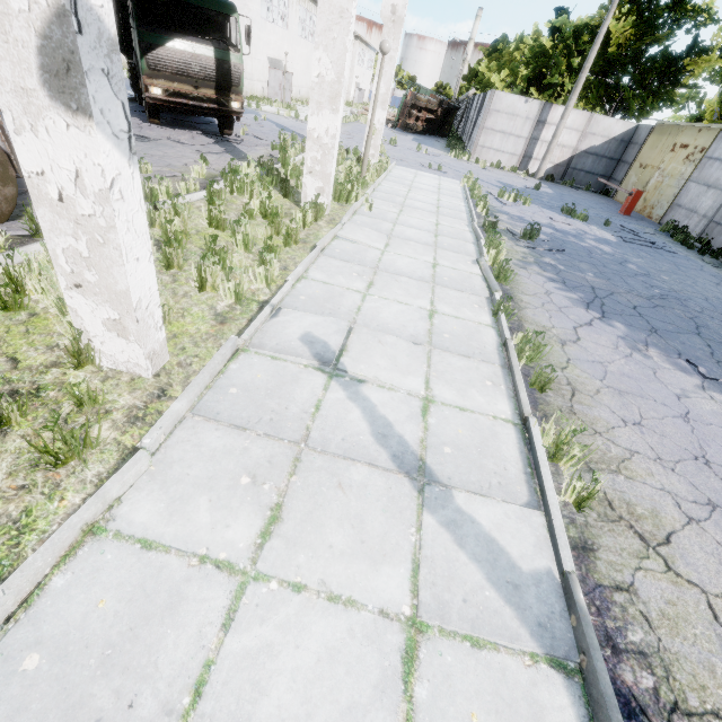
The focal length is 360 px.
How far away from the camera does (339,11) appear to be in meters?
6.09

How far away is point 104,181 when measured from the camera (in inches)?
88.5

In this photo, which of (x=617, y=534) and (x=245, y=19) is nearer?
(x=617, y=534)

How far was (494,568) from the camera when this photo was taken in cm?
241

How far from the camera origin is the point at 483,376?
423 centimetres

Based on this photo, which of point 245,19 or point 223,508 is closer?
point 223,508

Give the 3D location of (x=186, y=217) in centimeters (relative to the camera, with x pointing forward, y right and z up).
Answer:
(542, -262, 216)

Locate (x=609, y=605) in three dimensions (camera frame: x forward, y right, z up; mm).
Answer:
(2395, 1650, -1620)

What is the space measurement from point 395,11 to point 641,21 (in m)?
15.9

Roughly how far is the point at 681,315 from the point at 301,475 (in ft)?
27.8

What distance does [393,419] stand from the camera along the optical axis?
3387mm

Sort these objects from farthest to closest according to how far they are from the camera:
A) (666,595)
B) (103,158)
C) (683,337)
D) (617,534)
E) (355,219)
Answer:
(355,219), (683,337), (617,534), (666,595), (103,158)

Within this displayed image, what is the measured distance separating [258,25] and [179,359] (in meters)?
33.0

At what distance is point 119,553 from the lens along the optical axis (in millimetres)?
2094

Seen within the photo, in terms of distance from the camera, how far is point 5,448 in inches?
96.7

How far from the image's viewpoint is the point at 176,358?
11.4ft

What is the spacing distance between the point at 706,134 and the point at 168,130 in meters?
21.4

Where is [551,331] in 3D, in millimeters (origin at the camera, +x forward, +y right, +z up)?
(5539, 2917, 459)

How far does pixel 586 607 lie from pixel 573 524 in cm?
73

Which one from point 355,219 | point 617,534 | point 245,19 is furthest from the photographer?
point 245,19

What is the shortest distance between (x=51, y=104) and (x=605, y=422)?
208 inches

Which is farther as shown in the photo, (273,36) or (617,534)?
(273,36)

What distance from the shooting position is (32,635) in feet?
5.74
